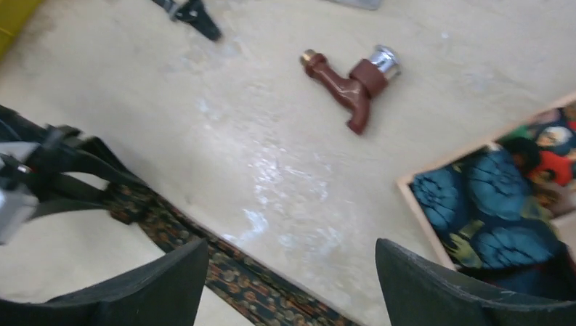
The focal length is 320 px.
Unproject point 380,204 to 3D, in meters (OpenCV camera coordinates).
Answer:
(0.091, 0.041, 0.309)

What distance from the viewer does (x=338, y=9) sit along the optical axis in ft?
1.19

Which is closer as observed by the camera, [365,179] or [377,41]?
[365,179]

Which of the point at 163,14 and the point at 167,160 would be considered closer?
the point at 167,160

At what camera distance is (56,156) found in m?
0.27

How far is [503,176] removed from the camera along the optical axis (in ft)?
0.75

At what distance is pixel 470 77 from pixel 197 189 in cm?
31.5

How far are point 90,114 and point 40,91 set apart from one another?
0.11 metres

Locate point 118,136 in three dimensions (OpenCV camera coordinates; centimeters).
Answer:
(-21.8, -3.4, 40.9)

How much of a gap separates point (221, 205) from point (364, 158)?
0.16 m

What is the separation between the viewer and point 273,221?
334 mm

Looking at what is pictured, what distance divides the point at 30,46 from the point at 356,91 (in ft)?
1.65

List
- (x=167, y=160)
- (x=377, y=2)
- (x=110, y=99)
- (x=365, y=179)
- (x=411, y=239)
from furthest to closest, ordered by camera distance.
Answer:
(x=110, y=99) > (x=167, y=160) > (x=377, y=2) > (x=365, y=179) > (x=411, y=239)

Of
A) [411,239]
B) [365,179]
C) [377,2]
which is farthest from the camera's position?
[377,2]

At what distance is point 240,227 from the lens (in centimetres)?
34.2

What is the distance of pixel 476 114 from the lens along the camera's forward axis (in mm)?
302

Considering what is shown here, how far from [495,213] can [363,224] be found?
11.6cm

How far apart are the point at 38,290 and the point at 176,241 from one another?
0.655ft

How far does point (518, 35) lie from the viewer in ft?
1.00

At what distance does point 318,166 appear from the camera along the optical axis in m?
0.33

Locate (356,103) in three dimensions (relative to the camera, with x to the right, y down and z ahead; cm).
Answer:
(6.9, -6.0, 31.7)

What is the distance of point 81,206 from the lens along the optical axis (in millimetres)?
326
